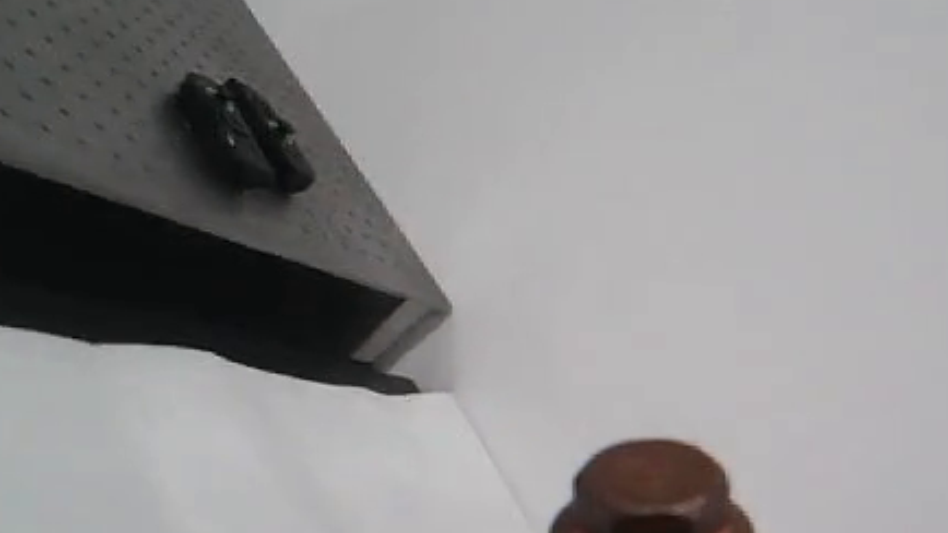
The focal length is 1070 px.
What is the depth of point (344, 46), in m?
1.016
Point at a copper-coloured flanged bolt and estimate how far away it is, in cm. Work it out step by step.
Location: (654, 529)
Endpoints: (555, 520), (748, 520)
Apparent span = 748 − 555 = 193 px
Actual span ≈ 1.9 cm
Depth = focal length × actual span / apparent span = 1070 × 1.9 / 193 = 10.5 cm
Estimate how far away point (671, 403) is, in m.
0.852
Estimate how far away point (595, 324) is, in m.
0.886
